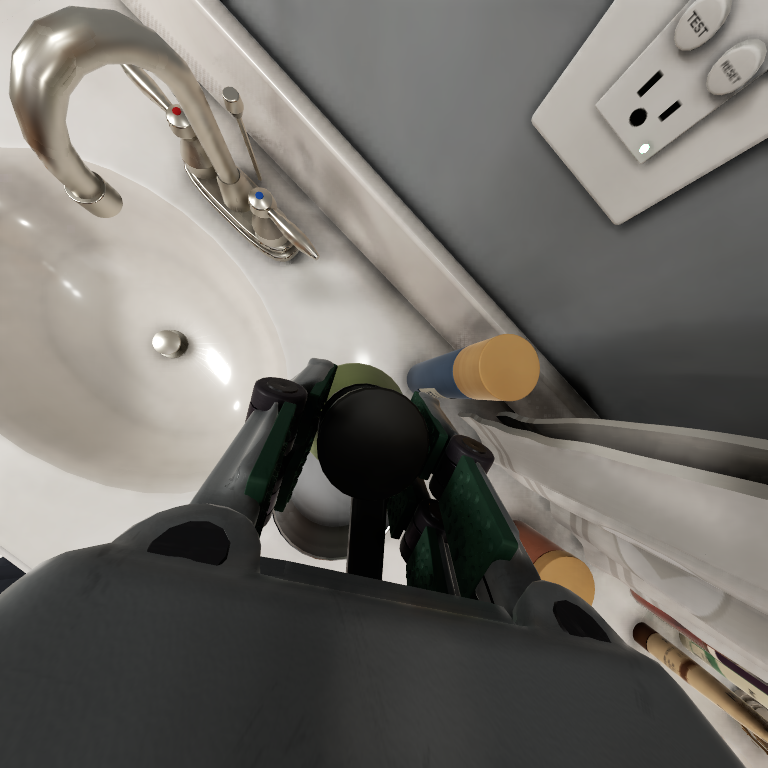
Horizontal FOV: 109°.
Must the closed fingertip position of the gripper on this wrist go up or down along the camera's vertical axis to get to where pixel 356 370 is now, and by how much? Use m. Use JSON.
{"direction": "up", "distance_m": 0.033}

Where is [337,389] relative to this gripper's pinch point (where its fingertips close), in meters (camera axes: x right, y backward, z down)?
(-0.014, -0.022, -0.022)

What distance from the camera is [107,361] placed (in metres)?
0.412

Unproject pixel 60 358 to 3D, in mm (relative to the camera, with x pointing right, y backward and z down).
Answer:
(-455, -383, -36)

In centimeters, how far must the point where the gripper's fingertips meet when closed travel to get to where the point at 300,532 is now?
24.6

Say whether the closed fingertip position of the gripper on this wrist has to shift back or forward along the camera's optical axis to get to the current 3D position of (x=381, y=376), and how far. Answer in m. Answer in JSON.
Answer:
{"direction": "forward", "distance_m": 0.044}

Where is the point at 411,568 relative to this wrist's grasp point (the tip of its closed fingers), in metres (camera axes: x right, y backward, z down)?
(0.020, 0.033, 0.038)

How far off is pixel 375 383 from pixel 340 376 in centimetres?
2.1

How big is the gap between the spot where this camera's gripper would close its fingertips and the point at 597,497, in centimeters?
19.8

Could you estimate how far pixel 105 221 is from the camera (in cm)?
37.8

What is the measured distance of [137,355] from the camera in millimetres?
428

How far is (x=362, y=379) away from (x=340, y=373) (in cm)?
1.7

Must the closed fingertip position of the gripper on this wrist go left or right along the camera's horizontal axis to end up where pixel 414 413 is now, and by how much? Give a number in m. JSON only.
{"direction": "right", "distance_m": 0.021}

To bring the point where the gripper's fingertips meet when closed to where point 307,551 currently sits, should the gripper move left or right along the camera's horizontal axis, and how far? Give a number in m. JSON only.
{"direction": "left", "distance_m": 0.070}

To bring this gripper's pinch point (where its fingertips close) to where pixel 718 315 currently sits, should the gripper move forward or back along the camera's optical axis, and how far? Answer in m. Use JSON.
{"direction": "forward", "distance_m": 0.028}

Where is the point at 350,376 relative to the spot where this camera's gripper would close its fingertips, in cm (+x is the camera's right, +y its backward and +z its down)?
(-0.9, -3.2, -2.9)

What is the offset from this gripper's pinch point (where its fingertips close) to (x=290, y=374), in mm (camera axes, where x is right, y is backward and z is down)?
(-109, -224, -37)

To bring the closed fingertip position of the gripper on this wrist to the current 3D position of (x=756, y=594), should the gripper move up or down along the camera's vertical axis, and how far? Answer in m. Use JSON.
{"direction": "down", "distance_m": 0.099}

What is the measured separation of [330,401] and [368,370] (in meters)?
0.052

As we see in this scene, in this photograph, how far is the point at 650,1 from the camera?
9.6cm
